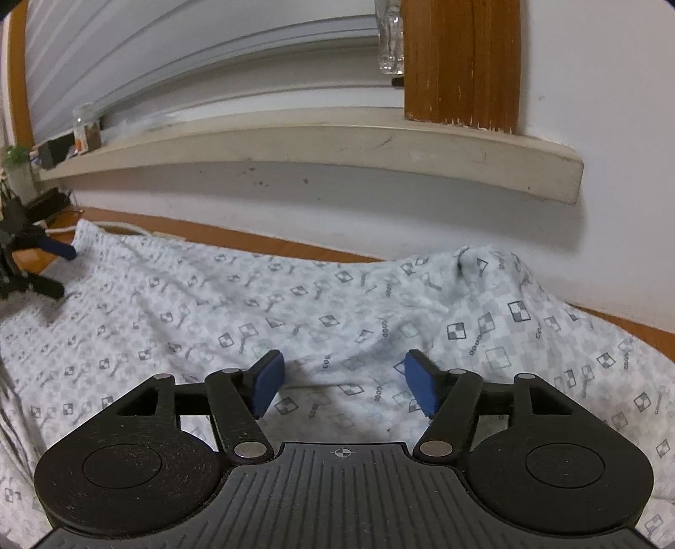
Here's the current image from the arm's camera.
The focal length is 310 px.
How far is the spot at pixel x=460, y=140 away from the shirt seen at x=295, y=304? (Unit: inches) Around 5.6 inches.
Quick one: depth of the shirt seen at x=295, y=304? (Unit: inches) 7.7 inches from the camera.
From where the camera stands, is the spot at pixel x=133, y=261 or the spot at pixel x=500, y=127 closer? Going with the spot at pixel x=500, y=127.
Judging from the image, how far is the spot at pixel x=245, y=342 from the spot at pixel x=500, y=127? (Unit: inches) 8.1 inches or so.
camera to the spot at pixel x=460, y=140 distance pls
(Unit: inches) About 6.4 inches from the camera.
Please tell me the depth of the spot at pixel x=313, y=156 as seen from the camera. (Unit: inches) Roughly 8.0 inches.
